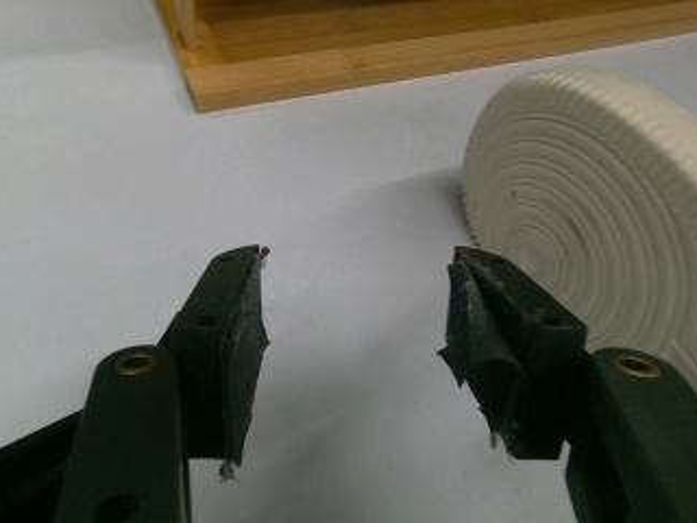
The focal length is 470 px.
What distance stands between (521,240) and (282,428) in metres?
0.094

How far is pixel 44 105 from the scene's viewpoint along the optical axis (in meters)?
0.199

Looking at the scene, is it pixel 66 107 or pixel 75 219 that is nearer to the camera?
pixel 75 219

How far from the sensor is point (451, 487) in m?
0.131

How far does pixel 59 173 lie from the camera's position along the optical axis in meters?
0.177

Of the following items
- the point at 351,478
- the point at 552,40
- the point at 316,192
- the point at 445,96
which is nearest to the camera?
the point at 351,478

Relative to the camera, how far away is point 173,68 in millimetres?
227

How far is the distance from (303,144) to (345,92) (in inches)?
1.80

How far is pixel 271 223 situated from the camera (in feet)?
0.583

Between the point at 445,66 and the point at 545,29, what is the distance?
78mm

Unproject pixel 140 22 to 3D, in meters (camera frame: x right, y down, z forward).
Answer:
(-0.112, -0.129, 0.247)

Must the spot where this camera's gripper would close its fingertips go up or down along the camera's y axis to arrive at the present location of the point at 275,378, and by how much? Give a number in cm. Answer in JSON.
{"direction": "down", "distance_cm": 2.8}

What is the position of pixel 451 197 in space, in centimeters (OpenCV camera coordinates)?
(4.3, -2.7, 20.0)

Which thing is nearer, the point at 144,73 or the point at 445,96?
the point at 144,73

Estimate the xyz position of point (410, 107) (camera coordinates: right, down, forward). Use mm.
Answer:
(30, -75, 233)

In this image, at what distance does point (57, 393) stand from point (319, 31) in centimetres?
21.6

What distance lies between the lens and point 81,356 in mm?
137

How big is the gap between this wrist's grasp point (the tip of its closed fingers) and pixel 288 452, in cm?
5.2

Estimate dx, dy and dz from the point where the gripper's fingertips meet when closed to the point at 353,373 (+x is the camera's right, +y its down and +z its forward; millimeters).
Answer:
(-1, 27, 33)

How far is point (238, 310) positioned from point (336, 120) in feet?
0.519

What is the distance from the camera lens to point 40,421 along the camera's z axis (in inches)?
4.88

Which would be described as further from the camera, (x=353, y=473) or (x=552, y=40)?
(x=552, y=40)

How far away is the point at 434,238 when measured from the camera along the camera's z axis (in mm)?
185

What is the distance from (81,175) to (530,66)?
23.9 cm

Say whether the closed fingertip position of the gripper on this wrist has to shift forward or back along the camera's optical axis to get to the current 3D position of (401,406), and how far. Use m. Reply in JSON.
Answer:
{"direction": "forward", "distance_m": 0.029}

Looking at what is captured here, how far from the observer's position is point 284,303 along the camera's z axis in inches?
6.20

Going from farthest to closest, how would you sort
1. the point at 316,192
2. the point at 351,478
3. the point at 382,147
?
the point at 382,147
the point at 316,192
the point at 351,478
